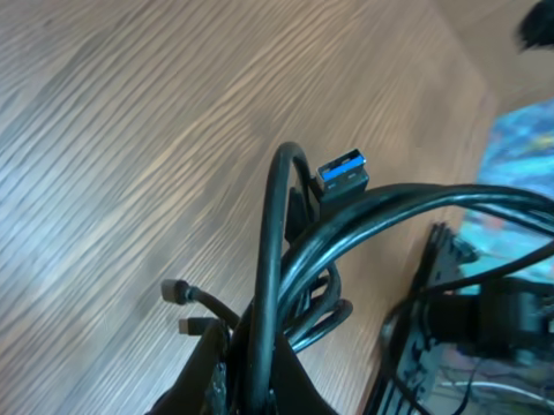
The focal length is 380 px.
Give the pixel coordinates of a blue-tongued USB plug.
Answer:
(344, 173)

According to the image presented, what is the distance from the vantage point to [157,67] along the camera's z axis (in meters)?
0.372

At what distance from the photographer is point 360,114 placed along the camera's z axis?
54.5 cm

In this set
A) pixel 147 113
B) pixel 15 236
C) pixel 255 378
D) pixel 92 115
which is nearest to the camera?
pixel 255 378

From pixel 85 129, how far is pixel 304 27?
0.330m

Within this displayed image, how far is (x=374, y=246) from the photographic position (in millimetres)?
509

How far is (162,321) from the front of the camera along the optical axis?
0.330 m

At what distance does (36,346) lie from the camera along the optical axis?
271 millimetres

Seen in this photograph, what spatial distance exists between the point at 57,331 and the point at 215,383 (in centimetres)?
27.7

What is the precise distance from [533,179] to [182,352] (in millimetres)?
956

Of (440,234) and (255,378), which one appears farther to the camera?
(440,234)

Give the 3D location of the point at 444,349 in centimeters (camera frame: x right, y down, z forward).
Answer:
(21.8, 18.6, 50.2)

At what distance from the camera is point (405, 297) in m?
0.526

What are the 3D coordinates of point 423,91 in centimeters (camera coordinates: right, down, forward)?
(24.6, -19.7, 65.3)

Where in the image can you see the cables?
(284,265)

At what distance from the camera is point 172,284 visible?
340 mm

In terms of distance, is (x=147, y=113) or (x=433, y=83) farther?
(x=433, y=83)

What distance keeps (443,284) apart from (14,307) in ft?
1.634

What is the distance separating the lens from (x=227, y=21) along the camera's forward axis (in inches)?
17.18
